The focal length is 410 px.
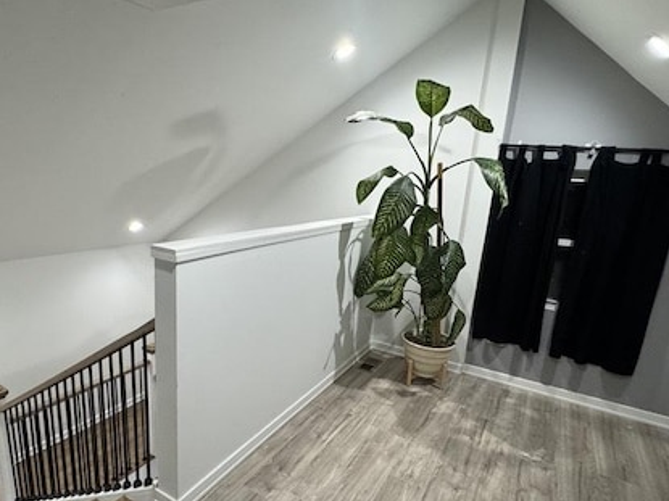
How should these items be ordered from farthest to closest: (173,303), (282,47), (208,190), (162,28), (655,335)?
(208,190) → (655,335) → (282,47) → (162,28) → (173,303)

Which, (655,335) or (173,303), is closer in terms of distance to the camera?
(173,303)

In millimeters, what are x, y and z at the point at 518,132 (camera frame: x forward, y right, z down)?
(3292, 1295, -836)

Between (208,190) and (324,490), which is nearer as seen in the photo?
(324,490)

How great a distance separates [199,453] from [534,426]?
2.20 metres

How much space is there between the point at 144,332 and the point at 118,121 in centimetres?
133

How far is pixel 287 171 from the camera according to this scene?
4.07 metres

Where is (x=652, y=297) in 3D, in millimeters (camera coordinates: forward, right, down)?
(3030, 2069, 334)

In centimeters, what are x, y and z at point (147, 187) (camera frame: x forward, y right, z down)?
(335, -160, -52)

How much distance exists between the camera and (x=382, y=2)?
2628 mm

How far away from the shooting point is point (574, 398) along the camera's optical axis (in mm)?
3229

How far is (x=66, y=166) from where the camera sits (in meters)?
2.46

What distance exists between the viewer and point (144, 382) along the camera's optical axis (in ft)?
6.85

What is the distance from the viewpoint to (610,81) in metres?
3.05

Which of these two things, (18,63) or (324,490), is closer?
(18,63)

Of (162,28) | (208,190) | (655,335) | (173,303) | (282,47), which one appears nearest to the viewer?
(173,303)

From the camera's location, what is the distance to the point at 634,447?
275 centimetres

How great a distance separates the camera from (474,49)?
3327 millimetres

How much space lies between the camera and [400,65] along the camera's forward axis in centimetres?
358

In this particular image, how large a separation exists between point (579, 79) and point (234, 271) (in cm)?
273

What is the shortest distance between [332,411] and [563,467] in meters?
1.33

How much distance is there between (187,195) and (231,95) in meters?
1.51

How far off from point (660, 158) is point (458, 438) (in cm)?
218
